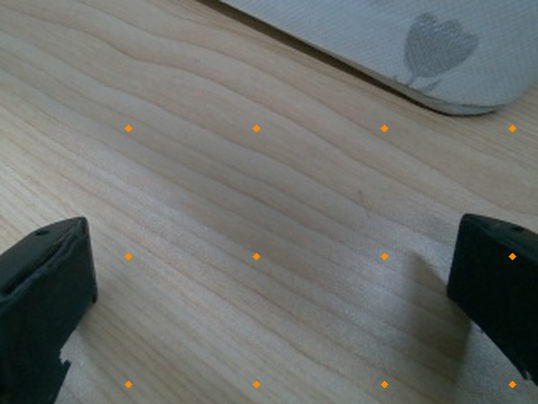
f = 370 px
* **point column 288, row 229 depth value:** 4.1 inches
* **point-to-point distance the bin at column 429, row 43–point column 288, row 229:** 2.6 inches
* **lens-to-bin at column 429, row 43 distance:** 4.2 inches
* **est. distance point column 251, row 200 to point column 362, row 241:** 1.3 inches
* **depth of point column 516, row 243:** 2.8 inches
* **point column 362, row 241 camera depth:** 4.1 inches
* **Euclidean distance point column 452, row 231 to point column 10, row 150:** 5.4 inches
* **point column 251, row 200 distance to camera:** 4.2 inches
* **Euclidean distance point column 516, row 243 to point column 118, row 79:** 4.9 inches
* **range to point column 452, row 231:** 4.2 inches
